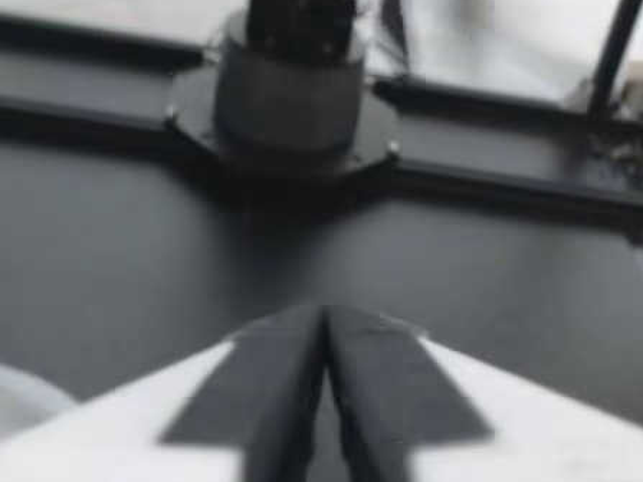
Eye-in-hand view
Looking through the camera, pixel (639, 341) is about 25.5 inches away.
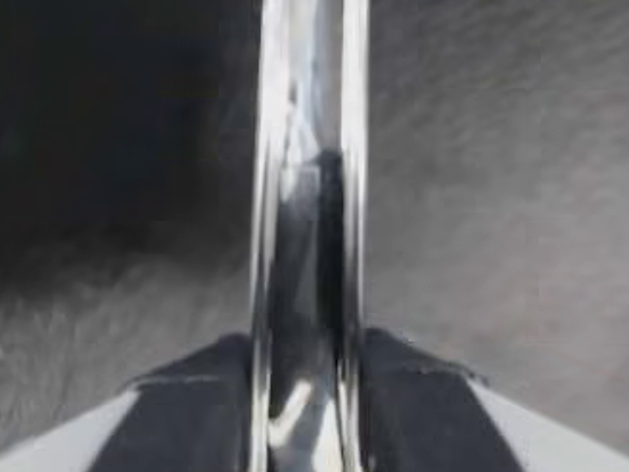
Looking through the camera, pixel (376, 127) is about 8.0 inches away.
